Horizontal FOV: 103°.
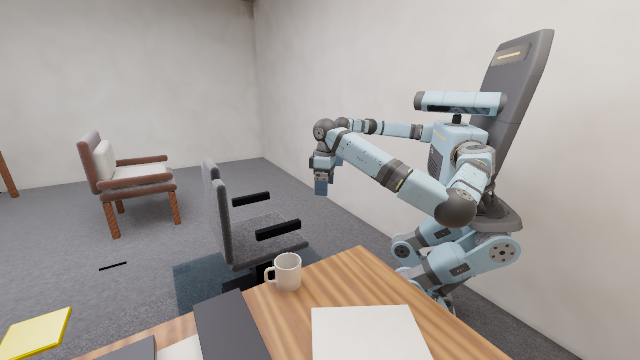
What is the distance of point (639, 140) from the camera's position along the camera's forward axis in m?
1.116

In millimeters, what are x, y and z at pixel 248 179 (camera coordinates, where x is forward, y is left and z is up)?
(4023, 1122, 8)

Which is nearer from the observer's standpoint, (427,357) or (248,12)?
(427,357)

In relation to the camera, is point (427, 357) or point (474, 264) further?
point (474, 264)

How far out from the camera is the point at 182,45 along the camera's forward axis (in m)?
3.991

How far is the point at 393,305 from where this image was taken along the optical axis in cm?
79.2

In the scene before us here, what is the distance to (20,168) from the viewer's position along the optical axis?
3.445 meters

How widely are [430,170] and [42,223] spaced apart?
3779 millimetres

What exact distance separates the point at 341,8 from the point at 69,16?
3.510 meters

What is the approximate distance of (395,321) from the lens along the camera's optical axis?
0.738m

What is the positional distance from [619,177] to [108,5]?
17.420 ft

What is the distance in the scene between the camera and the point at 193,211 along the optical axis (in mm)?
2994

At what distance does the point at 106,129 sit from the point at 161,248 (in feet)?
8.736

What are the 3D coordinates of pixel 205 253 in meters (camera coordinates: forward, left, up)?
(2.259, 1.009, -0.648)

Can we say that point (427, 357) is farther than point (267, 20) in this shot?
No

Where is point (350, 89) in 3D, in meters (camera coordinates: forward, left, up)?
(2.641, -0.314, 0.933)

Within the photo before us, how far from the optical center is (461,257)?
1164 millimetres

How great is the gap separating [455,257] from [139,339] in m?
1.205

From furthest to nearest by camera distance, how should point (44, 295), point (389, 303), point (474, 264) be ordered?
point (44, 295) → point (474, 264) → point (389, 303)

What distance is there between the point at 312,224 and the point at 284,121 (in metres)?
2.015

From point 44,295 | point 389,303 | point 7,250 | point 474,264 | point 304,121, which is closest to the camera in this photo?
point 389,303

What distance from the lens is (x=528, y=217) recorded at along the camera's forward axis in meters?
1.516

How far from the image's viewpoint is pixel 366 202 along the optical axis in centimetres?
274.2
